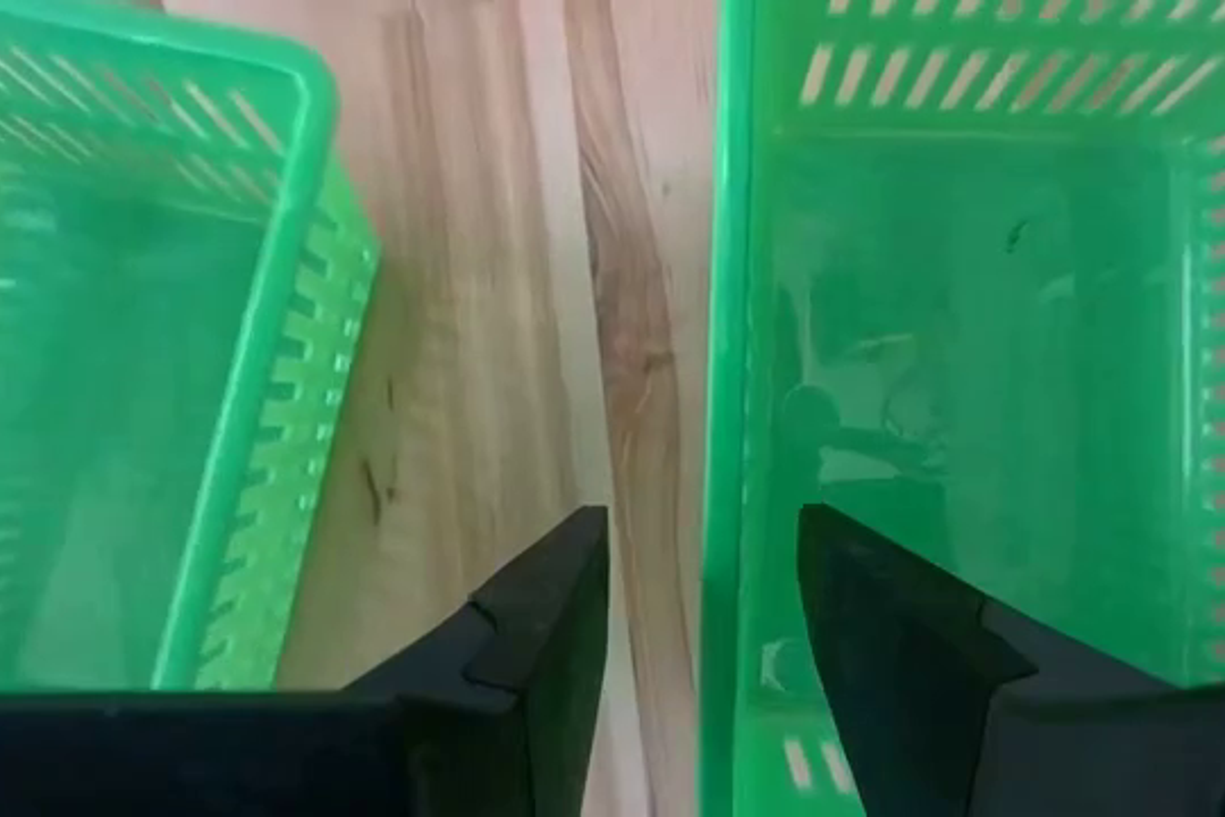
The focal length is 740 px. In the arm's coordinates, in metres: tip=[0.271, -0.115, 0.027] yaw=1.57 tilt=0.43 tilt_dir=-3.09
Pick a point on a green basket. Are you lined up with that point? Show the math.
Green basket: pixel (148, 248)
Where the gripper would land: (701, 523)
Error right in the picture ~ -0.116 m
Error up in the picture ~ 0.058 m
Picture right, in the arm's axes = (cos(yaw), sin(yaw)) = (cos(1.57), sin(1.57)) = (0.001, 1.000)
Picture up, in the arm's axes = (-sin(yaw), cos(yaw)) = (-1.000, 0.001)
Move = error right * picture right + error up * picture up = -0.116 * (0.001, 1.000) + 0.058 * (-1.000, 0.001) = (-0.058, -0.116) m
New position = tip + move = (0.271, -0.115) + (-0.058, -0.116) = (0.213, -0.231) m
Length of the move = sqrt((-0.058)**2 + (-0.116)**2) = 0.130 m
Lined up (within 0.02 m)? 0.130 >= 0.02, so no
